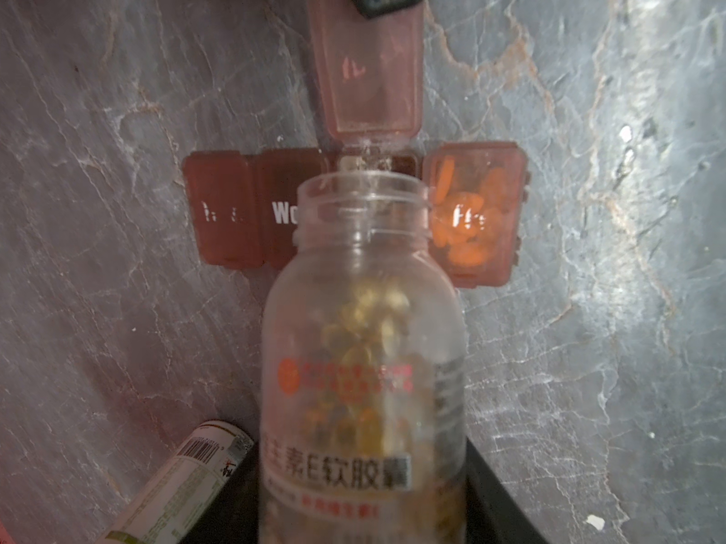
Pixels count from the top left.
**Question:** How far back from the lens is the surface at (558, 91) in centimetres? Answer in JSON.
**Answer:** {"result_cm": 9.4}

**Question:** Can you estimate how far the surface at (488, 169) is from the surface at (210, 434) in centimetres? Answer in JSON.
**Answer:** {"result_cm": 19.1}

**Question:** Can you tell me which is farther away, the surface at (488, 169) or the surface at (214, 207)? Answer in JSON.
**Answer:** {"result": "surface at (214, 207)"}

**Question:** Need depth of the surface at (487, 110) from the camera. Use centimetres. Answer in JSON.
**Answer:** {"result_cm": 10.0}

